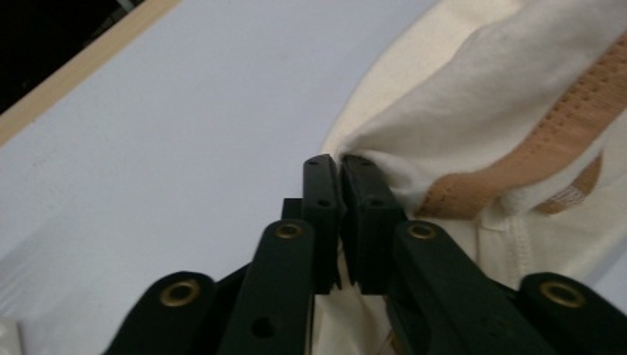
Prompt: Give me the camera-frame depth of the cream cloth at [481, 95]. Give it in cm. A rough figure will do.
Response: 10 centimetres

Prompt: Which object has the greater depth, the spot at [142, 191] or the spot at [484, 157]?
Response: The spot at [142, 191]

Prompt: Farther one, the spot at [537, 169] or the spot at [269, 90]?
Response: The spot at [269, 90]

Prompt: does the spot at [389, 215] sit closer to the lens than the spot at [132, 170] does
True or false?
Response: True

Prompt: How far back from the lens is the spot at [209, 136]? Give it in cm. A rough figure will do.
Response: 20 centimetres

